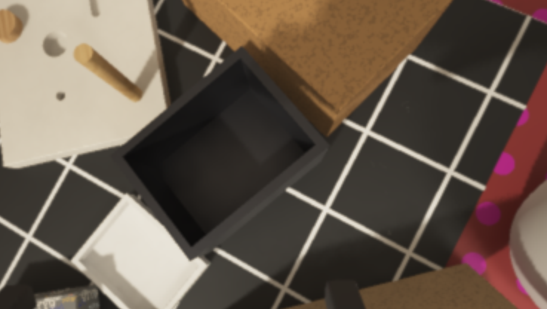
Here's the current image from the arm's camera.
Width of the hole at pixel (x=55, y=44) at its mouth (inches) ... 0.7
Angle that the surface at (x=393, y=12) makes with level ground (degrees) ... 0
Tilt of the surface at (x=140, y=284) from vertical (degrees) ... 90
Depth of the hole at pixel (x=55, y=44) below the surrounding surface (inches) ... 0.3
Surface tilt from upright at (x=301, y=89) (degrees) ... 0
